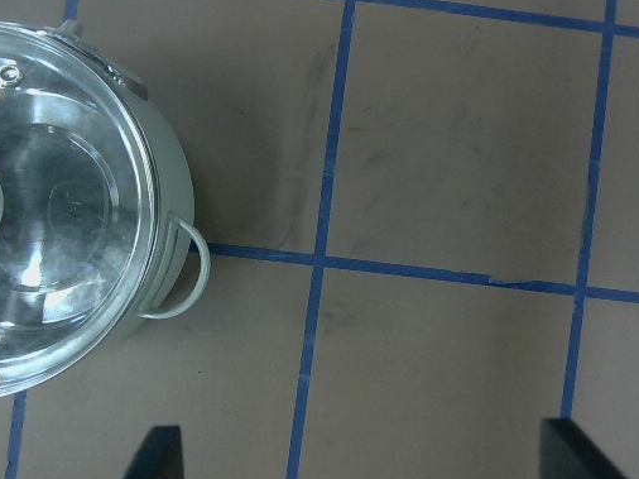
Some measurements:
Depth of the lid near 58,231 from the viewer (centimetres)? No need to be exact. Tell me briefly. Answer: It's roughly 45 centimetres from the lens.
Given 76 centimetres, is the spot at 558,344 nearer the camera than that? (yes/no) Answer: yes
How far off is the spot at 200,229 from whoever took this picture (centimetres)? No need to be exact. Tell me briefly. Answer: Estimated at 51 centimetres.
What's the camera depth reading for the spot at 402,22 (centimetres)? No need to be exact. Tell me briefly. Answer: Roughly 51 centimetres from the viewpoint.
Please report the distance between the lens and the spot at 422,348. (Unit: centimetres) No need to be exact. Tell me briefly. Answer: Its depth is about 52 centimetres.
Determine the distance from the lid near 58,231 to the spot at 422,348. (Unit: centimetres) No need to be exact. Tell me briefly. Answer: My estimate is 32 centimetres.
